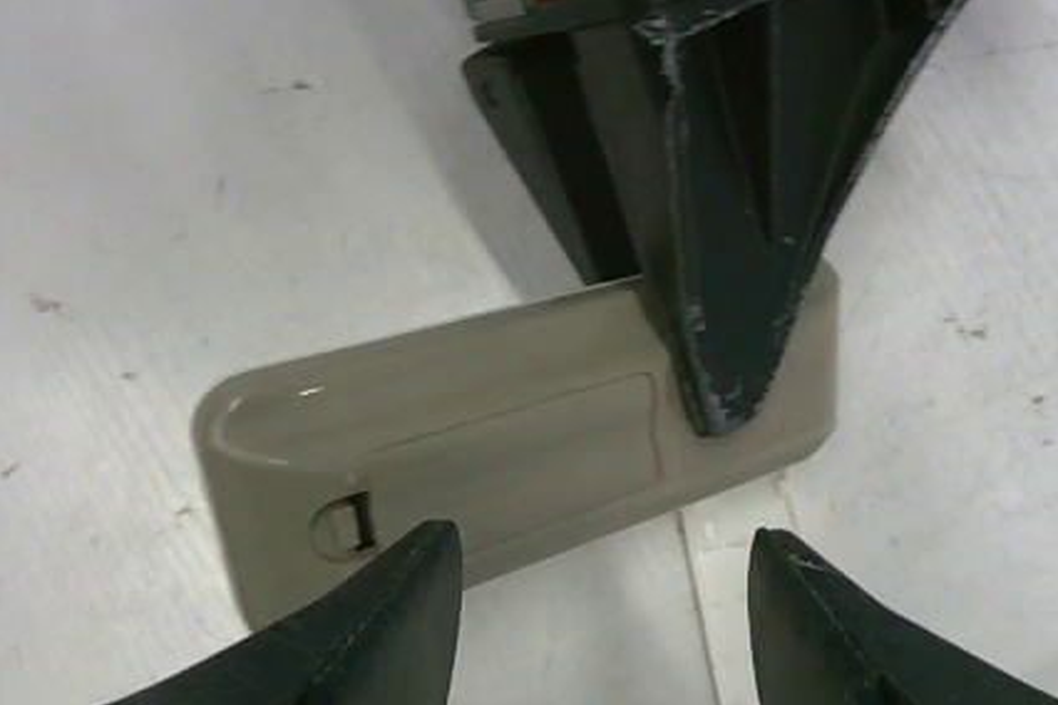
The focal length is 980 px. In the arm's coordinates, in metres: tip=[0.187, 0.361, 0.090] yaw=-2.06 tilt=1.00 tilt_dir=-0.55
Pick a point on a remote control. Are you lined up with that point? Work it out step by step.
Remote control: at (502, 433)
Spot straight below the gripper: (584, 553)
Gap right in the image ≈ -0.015 m
Gap up in the image ≈ 0.020 m
Image right, in the arm's axes = (cos(yaw), sin(yaw)) = (cos(-2.06), sin(-2.06)) = (-0.470, -0.883)
Image up, in the arm's axes = (-sin(yaw), cos(yaw)) = (0.883, -0.470)
Move = gap right × image right + gap up × image up = -0.015 × (-0.470, -0.883) + 0.020 × (0.883, -0.470) = (0.025, 0.004) m
New position = tip + move = (0.187, 0.361) + (0.025, 0.004) = (0.212, 0.365) m
Length of the move = √(0.025² + 0.004²) = 0.025 m
Lined up (within 0.02 m)? 0.025 ≥ 0.02, so no
